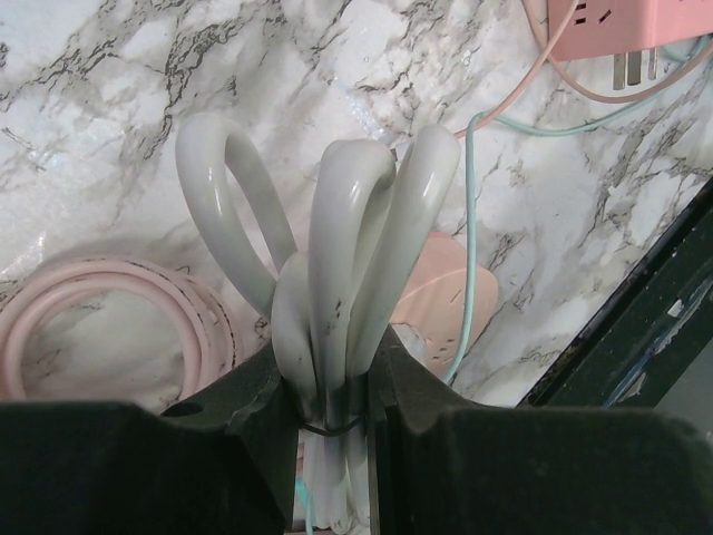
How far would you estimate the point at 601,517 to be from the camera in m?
0.029

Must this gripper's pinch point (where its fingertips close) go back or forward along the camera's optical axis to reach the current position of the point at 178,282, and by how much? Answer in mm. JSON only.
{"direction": "forward", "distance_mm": 51}

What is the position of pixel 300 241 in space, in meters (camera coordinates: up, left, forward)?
(0.016, 0.030, 0.220)

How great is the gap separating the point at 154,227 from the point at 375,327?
13.7 centimetres

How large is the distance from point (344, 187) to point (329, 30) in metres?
0.153

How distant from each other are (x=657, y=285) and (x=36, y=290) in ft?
1.366

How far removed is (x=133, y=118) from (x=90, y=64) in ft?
0.076

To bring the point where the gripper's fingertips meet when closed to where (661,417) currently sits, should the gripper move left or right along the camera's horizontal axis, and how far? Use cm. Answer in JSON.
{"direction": "right", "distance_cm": 3.0}

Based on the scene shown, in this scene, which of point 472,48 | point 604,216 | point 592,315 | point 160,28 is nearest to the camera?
point 160,28

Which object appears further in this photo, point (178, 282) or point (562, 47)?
point (562, 47)

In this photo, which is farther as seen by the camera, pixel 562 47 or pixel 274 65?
pixel 562 47

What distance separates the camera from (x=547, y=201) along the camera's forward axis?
277 millimetres

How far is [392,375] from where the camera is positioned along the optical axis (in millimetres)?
93

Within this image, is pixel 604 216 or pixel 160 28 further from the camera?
pixel 604 216

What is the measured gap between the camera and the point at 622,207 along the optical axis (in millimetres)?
306

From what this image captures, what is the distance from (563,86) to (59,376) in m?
0.306

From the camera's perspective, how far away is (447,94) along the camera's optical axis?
8.94 inches

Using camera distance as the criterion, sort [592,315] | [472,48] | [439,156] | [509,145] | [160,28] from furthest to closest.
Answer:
[592,315] → [509,145] → [472,48] → [160,28] → [439,156]

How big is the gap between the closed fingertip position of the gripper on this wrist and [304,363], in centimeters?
5.0

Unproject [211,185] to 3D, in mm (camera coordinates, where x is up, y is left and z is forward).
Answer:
(17, 28, 83)

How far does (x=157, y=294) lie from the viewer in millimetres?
197

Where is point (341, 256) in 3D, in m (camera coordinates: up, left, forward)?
(0.003, 0.003, 0.082)

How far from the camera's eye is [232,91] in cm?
18.8

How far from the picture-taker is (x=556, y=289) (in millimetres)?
305

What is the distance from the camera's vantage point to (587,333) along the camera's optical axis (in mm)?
339

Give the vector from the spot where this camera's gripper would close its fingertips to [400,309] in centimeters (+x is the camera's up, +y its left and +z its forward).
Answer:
(0.4, -2.3, 3.2)

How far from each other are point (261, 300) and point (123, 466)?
2.47 inches
